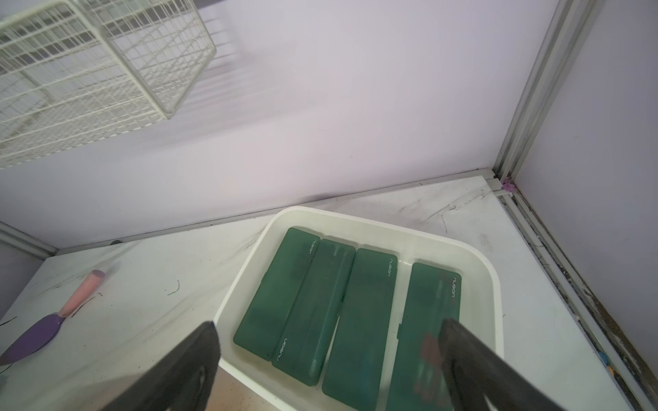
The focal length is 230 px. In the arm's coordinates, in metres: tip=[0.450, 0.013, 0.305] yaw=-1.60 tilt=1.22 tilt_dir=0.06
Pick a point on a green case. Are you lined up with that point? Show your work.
Green case: at (350, 384)
Going straight down, the gripper lands at: (372, 396)
Error right in the image ≈ -0.025 m
Error up in the image ≈ 0.011 m
Image right, in the arm's axes = (cos(yaw), sin(yaw)) = (cos(-1.60), sin(-1.60)) = (-0.029, -1.000)
Image up, in the arm's axes = (-sin(yaw), cos(yaw)) = (1.000, -0.029)
Move = error right × image right + error up × image up = -0.025 × (-0.029, -1.000) + 0.011 × (1.000, -0.029) = (0.012, 0.025) m
Target = tip + move = (0.450, 0.013) + (0.012, 0.025) = (0.462, 0.038) m
Length of the move = √(0.012² + 0.025²) = 0.028 m
Lined up (within 0.02 m)? 0.028 ≥ 0.02, so no
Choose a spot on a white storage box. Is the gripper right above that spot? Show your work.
White storage box: at (414, 246)
Going straight down, the gripper lands at: (372, 396)
Error right in the image ≈ 0.089 m
Error up in the image ≈ 0.169 m
Image right, in the arm's axes = (cos(yaw), sin(yaw)) = (cos(-1.60), sin(-1.60)) = (-0.029, -1.000)
Image up, in the arm's axes = (-sin(yaw), cos(yaw)) = (1.000, -0.029)
Move = error right × image right + error up × image up = 0.089 × (-0.029, -1.000) + 0.169 × (1.000, -0.029) = (0.166, -0.094) m
Target = tip + move = (0.450, 0.013) + (0.166, -0.094) = (0.616, -0.081) m
Length of the move = √(0.166² + (-0.094)²) = 0.191 m
Lined up (within 0.02 m)? 0.191 ≥ 0.02, so no
